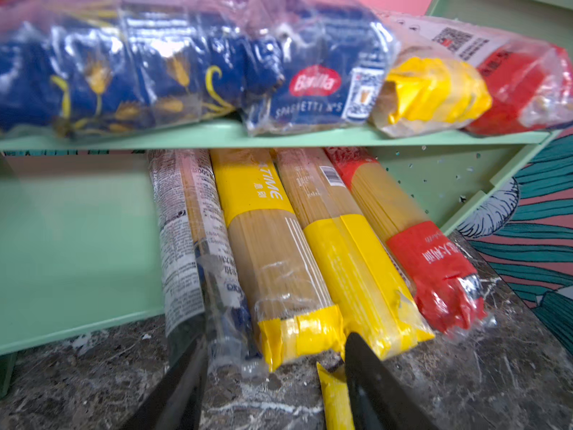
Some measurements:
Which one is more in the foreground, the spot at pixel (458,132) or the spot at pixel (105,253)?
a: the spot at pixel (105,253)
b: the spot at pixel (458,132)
b: the spot at pixel (458,132)

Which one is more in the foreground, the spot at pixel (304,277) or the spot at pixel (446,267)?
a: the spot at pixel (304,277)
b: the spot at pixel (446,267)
a: the spot at pixel (304,277)

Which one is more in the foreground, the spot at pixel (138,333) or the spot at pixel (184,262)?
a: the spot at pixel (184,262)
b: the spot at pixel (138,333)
a: the spot at pixel (184,262)

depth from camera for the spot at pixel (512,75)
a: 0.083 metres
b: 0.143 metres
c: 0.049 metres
b: 0.143 metres

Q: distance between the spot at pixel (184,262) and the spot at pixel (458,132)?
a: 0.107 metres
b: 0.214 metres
b: 0.214 metres

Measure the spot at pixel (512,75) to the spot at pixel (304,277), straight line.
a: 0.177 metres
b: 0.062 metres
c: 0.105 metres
a: 0.177 metres

